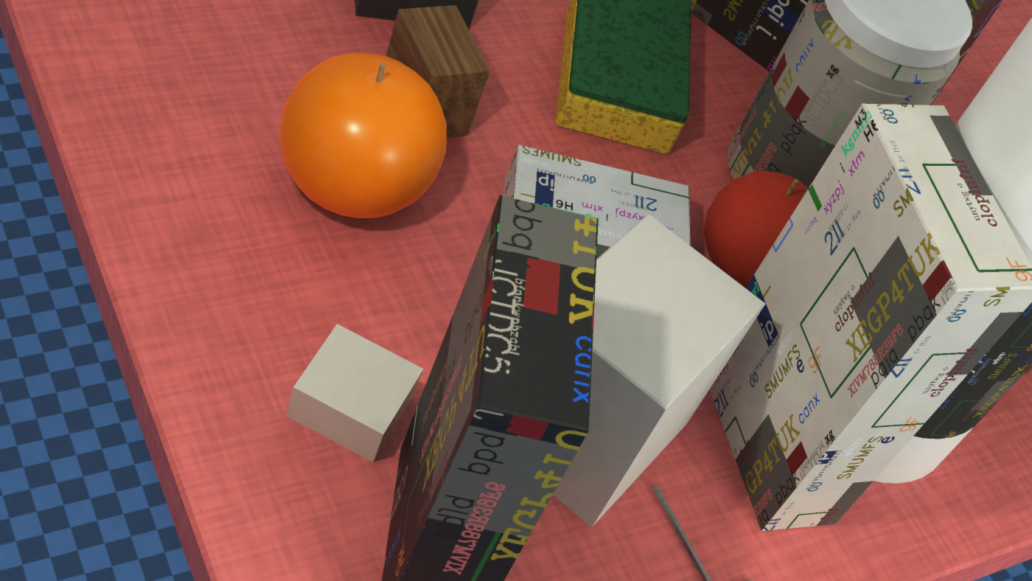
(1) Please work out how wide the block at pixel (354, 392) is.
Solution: The estimated width of the block at pixel (354, 392) is 4.5 centimetres.
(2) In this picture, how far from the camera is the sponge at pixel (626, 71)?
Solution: The range from the camera to the sponge at pixel (626, 71) is 77.6 centimetres.
